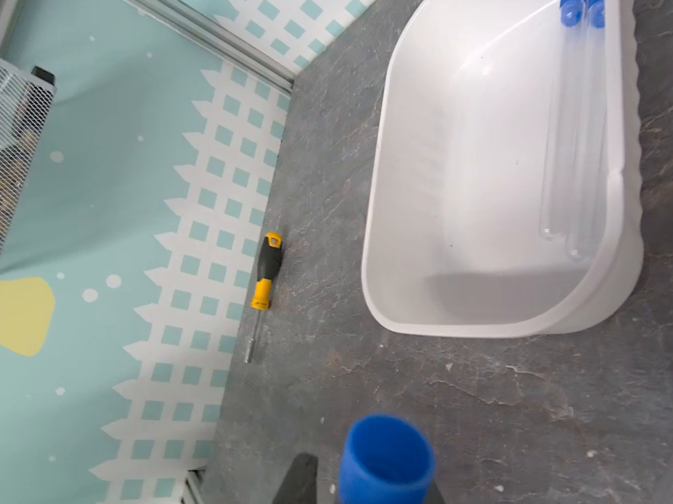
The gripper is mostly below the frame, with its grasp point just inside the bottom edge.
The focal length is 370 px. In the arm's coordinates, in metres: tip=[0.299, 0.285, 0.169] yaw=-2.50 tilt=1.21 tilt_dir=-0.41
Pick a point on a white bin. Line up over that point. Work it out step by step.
White bin: at (433, 180)
Spot straight below the gripper: (610, 483)
Error right in the picture ~ -0.067 m
Error up in the picture ~ 0.211 m
Picture right, in the arm's axes = (cos(yaw), sin(yaw)) = (cos(-2.50), sin(-2.50)) = (-0.801, -0.598)
Picture up, in the arm's axes = (-sin(yaw), cos(yaw)) = (0.598, -0.801)
Move = error right * picture right + error up * picture up = -0.067 * (-0.801, -0.598) + 0.211 * (0.598, -0.801) = (0.180, -0.129) m
New position = tip + move = (0.299, 0.285) + (0.180, -0.129) = (0.479, 0.156) m
Distance to move = sqrt(0.180**2 + (-0.129)**2) = 0.221 m
Lined up before moving (within 0.02 m)? 0.221 >= 0.02, so no
